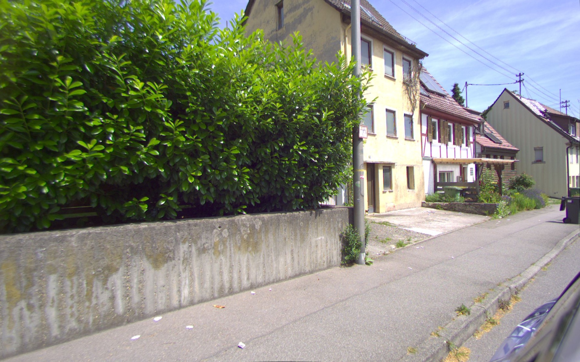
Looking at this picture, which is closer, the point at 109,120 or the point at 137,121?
the point at 109,120

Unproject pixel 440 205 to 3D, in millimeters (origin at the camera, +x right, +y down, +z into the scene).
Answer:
(6959, 1216, 13542)

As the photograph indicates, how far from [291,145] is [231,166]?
2.78 feet

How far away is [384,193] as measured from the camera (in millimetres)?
12110

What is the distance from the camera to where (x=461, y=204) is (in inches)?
507

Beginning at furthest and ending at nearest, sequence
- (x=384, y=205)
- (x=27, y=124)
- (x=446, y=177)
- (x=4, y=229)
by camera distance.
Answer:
(x=446, y=177), (x=384, y=205), (x=4, y=229), (x=27, y=124)

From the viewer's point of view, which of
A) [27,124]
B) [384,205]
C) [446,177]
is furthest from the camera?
[446,177]

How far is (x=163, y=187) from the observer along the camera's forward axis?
130 inches

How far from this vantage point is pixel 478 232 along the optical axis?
8137 millimetres

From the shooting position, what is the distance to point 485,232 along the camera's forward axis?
8.05 meters

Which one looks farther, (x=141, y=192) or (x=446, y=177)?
(x=446, y=177)

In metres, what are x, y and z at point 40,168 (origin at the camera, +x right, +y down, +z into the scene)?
(-2.04, -0.07, 2.49)

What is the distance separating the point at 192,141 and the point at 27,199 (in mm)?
1456

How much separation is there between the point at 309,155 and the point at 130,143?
2184 millimetres

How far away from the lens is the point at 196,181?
3358mm

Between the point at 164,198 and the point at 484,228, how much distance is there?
9.04 meters

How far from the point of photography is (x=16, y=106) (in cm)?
236

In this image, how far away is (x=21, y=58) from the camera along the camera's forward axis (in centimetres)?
228

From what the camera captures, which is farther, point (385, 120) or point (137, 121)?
point (385, 120)

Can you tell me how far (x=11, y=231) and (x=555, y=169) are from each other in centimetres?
3142

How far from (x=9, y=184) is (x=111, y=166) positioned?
2.34ft

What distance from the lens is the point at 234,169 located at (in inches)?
135

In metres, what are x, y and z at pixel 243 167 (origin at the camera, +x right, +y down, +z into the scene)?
(-0.55, -0.13, 3.87)
